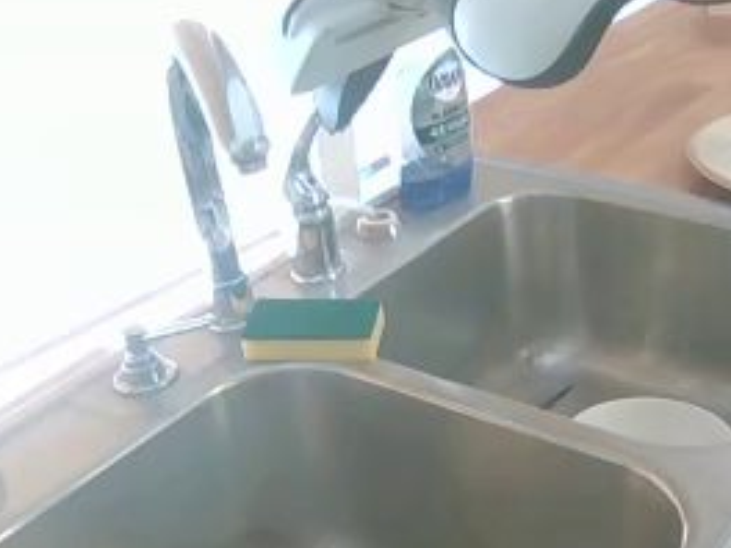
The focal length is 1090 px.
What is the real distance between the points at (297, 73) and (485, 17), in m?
0.179
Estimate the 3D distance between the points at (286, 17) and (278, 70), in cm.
4.6
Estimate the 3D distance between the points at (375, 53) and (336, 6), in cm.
8.3
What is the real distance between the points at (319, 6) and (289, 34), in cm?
2.8
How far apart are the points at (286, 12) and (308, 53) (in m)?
0.032
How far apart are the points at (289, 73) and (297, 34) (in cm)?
2.9
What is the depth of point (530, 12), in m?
0.591
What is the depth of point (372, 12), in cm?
72.8
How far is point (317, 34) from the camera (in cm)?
70.1
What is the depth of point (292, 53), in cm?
71.4
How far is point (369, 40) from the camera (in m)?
0.761
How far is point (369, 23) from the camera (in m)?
0.746
